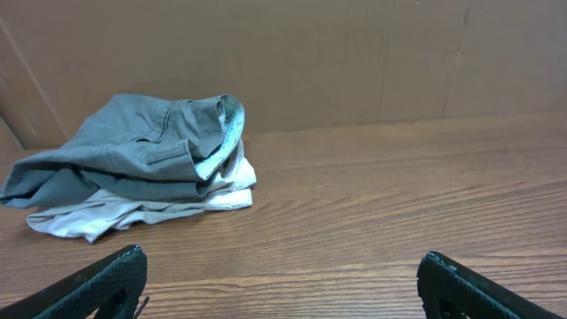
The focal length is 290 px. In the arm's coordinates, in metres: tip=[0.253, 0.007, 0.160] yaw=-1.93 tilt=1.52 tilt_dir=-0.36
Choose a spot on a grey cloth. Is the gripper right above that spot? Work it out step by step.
Grey cloth: pixel (146, 151)
Going straight down, the gripper lands: below the image
Error right in the image ≈ -0.163 m
Error up in the image ≈ 0.228 m
Image right, in the arm's axes = (cos(yaw), sin(yaw)) = (cos(-1.93), sin(-1.93)) = (-0.352, -0.936)
Image up, in the arm's axes = (-sin(yaw), cos(yaw)) = (0.936, -0.352)
Move = error right · image right + error up · image up = -0.163 · (-0.352, -0.936) + 0.228 · (0.936, -0.352) = (0.271, 0.072) m
New position = tip + move = (0.253, 0.007) + (0.271, 0.072) = (0.524, 0.079) m
Distance to move = √(0.271² + 0.072²) = 0.280 m
Lined up (within 0.02 m)? 0.280 ≥ 0.02, so no
